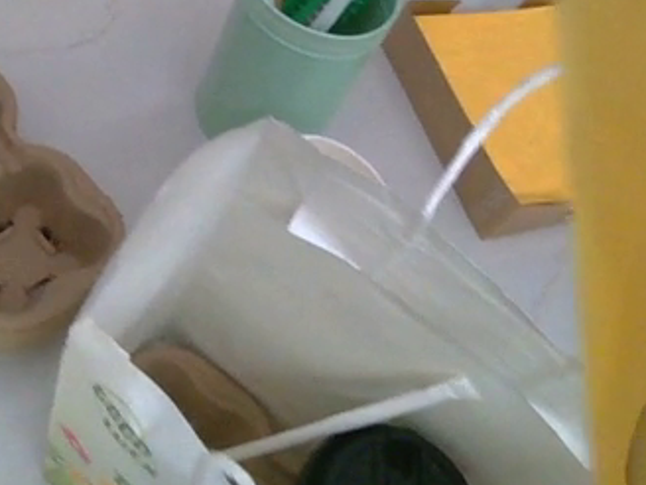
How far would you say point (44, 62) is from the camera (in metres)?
0.573

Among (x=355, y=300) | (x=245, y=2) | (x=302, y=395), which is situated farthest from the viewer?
(x=245, y=2)

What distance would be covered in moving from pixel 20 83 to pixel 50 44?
0.152 ft

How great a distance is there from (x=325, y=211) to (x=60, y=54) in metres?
0.363

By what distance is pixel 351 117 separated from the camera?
657 mm

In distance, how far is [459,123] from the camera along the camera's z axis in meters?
0.633

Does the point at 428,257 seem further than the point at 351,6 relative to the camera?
No

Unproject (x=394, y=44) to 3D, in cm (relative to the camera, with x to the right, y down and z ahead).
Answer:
(6.4, -17.7, 68.8)

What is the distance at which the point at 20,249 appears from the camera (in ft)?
1.522

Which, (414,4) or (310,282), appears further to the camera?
(414,4)

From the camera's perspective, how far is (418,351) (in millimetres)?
353

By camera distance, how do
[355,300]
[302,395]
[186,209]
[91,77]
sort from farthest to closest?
[91,77] → [302,395] → [355,300] → [186,209]

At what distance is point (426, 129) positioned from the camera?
67.5 centimetres

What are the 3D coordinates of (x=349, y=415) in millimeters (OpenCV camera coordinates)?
(12, 81, 384)

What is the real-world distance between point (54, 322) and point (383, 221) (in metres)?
0.210

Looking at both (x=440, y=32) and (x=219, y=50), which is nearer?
(x=219, y=50)

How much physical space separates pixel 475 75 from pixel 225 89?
0.238 m

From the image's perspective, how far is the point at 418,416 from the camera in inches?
15.24

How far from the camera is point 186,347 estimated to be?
0.482 metres

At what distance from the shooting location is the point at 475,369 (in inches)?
13.33

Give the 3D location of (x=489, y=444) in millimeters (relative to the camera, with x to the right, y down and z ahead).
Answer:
(73, 90, 371)

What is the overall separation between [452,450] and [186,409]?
16.8 cm

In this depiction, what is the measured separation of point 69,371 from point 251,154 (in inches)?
4.12
